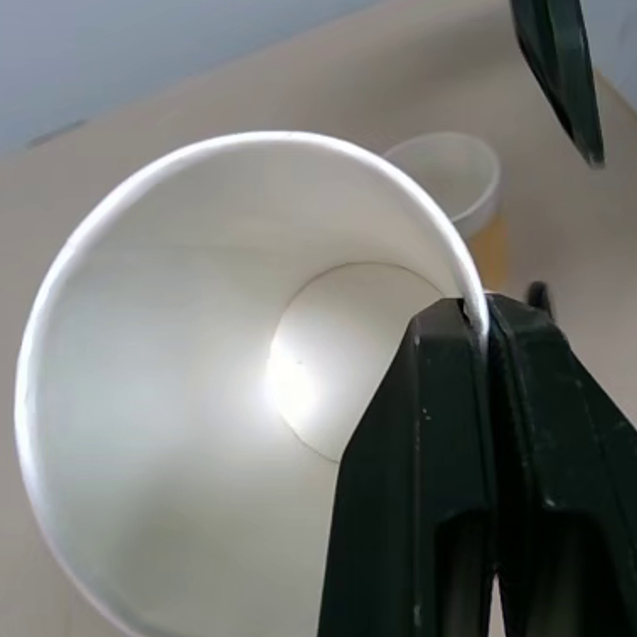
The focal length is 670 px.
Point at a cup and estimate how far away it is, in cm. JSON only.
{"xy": [218, 322], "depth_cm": 14.0}
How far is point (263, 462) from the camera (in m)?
0.142
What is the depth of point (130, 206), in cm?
9.3
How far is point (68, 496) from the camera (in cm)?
9.2
